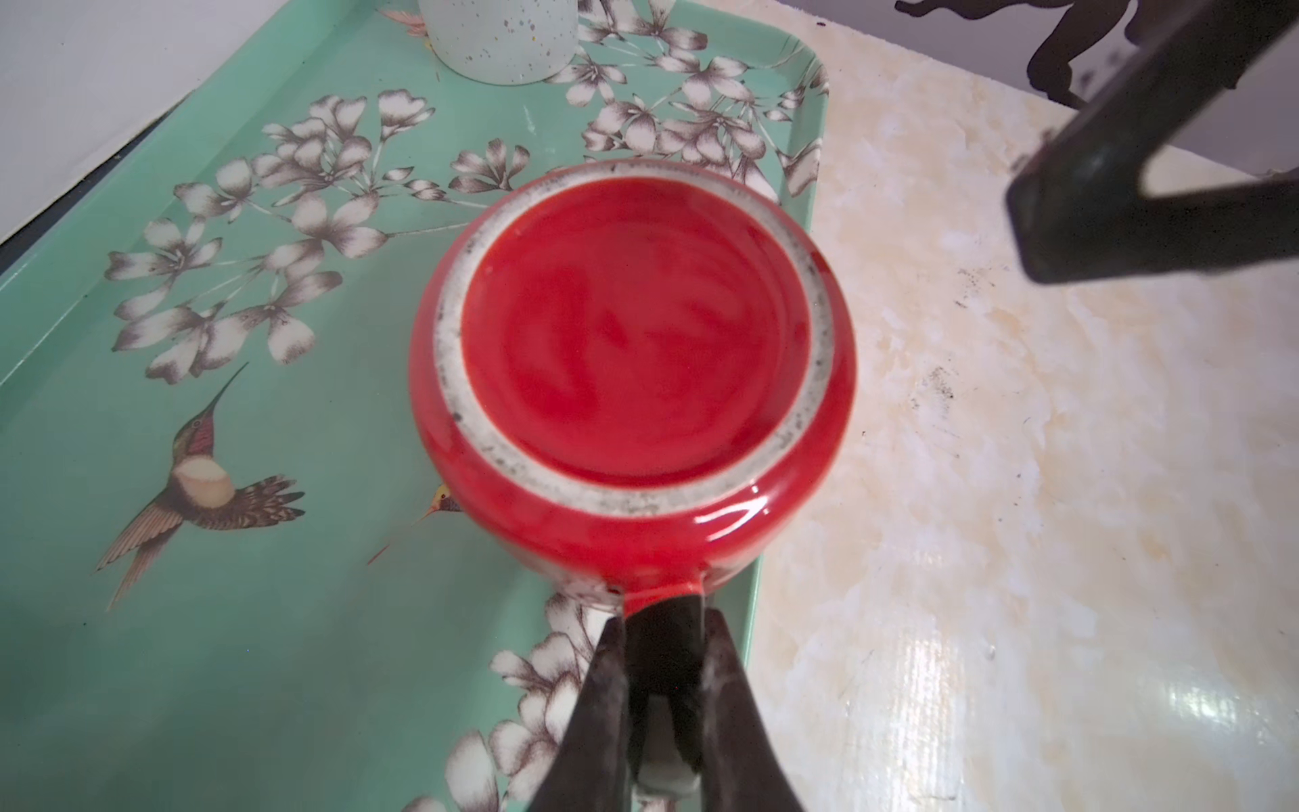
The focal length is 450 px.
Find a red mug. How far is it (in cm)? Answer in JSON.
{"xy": [633, 365], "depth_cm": 8.2}
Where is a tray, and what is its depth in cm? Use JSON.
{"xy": [291, 672], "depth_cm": 15.0}
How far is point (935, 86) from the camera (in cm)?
31.9
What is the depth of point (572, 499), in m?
0.07
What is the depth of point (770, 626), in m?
0.17
